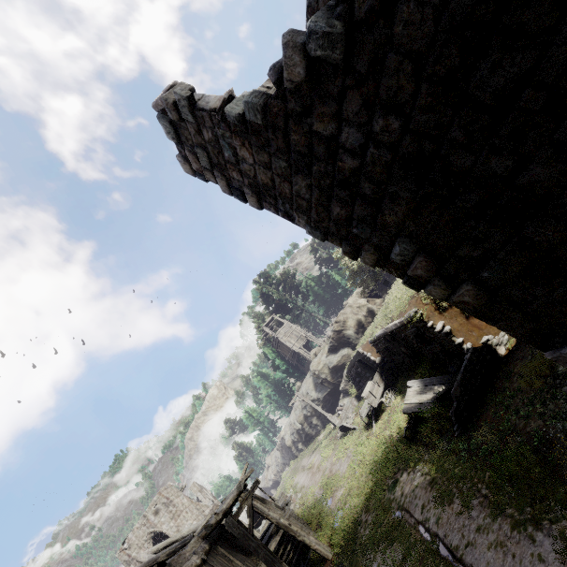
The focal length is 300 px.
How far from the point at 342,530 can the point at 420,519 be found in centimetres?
463

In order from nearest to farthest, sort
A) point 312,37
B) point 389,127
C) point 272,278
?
point 312,37, point 389,127, point 272,278

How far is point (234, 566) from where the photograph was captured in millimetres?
12486

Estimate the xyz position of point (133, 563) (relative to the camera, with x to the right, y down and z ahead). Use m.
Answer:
(-12.62, 23.59, 25.85)

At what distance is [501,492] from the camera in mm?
6699

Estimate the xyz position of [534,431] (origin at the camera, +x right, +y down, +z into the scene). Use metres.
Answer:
(5.88, 3.46, 6.96)

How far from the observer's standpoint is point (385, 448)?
12.9 metres

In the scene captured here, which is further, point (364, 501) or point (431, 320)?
point (364, 501)

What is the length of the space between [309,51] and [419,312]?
10.4 meters

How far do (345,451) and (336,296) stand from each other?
3345cm

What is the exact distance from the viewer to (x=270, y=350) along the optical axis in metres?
52.9

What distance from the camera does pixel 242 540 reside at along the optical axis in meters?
9.18

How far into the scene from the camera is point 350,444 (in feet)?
63.2

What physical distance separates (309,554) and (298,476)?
16509mm

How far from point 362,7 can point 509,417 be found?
9.69 m

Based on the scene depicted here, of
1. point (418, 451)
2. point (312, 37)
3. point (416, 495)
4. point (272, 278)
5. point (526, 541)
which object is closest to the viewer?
point (312, 37)

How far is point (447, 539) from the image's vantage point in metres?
7.47

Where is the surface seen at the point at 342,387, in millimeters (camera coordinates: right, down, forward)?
(5964, 10372, 29922)

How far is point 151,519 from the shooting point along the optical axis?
26796mm

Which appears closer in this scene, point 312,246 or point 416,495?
point 416,495

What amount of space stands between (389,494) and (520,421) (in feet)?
20.1

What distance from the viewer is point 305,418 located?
36.7 metres

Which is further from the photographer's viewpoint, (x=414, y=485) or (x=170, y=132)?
(x=414, y=485)
